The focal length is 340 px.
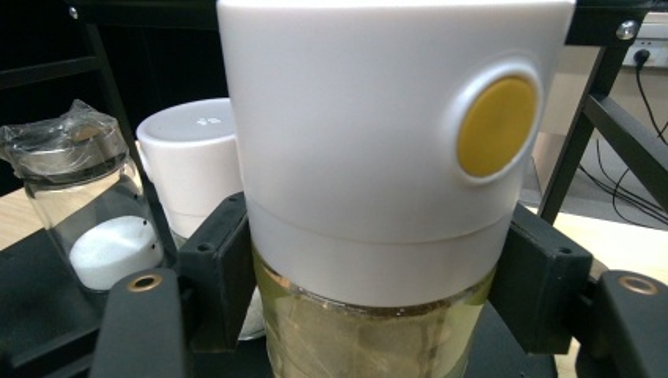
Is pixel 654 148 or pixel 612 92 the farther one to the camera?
pixel 612 92

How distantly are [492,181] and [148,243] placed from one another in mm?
252

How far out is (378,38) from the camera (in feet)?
0.112

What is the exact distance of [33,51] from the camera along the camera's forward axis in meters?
0.690

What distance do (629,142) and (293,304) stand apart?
0.158 m

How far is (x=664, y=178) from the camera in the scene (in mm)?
114

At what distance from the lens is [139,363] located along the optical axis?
46 mm

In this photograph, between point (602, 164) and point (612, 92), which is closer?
point (612, 92)

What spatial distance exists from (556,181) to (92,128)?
0.946 feet

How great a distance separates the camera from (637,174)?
130 millimetres

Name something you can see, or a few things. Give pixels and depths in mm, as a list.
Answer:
- brown-filled jar [378,237]: 47 mm

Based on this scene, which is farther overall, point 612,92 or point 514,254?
point 612,92

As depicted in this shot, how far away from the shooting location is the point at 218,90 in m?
1.222

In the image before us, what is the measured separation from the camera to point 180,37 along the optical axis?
3.610ft

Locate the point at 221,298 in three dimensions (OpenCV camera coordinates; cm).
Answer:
(-2.2, 2.1, 6.6)

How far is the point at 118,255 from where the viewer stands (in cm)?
22.3

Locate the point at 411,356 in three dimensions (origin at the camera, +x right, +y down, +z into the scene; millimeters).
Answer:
(14, 30, 62)
